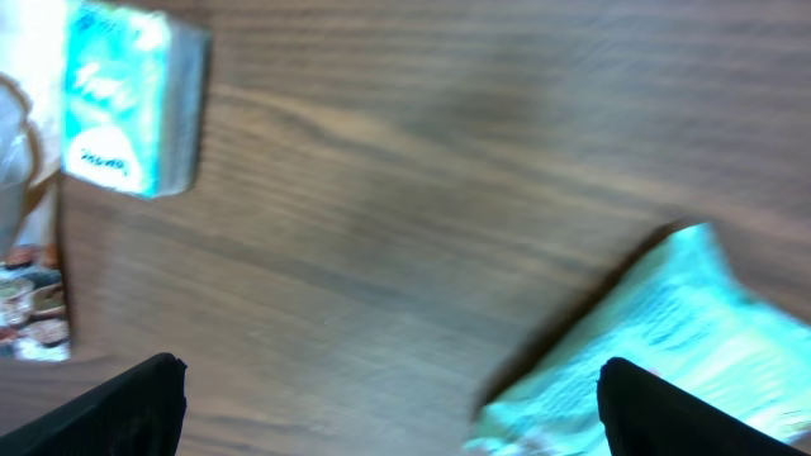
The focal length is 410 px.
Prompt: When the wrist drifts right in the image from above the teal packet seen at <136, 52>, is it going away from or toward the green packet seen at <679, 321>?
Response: Toward.

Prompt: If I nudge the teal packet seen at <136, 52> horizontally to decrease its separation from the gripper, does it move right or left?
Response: Right.

